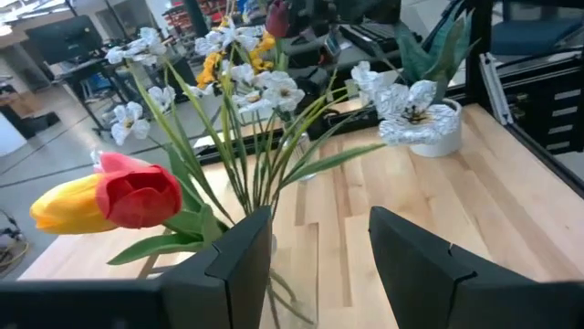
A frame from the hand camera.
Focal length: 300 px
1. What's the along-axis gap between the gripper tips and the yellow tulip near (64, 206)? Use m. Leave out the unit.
0.032
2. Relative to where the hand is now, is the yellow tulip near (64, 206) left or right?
left
